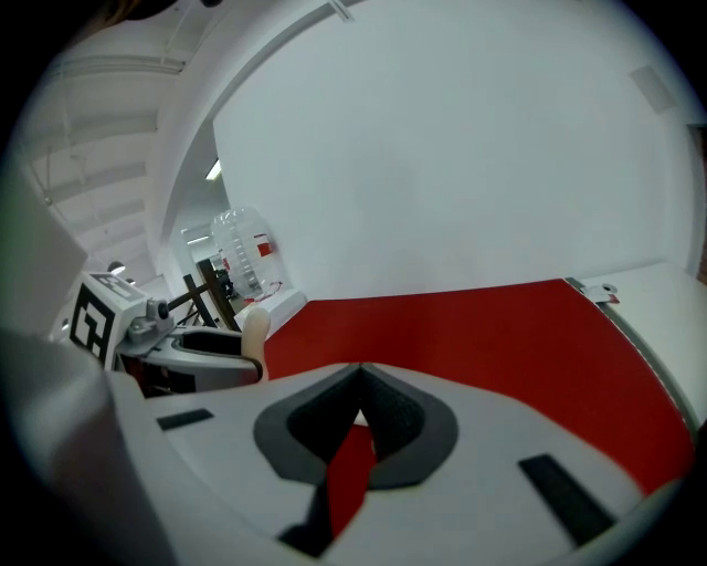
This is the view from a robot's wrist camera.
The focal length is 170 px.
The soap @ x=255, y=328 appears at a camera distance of 14.8 cm.
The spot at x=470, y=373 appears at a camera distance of 28.3 cm.
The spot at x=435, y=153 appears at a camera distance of 41.8 cm.
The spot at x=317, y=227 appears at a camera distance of 68.2 cm.
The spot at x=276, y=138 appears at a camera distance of 57.5 cm.
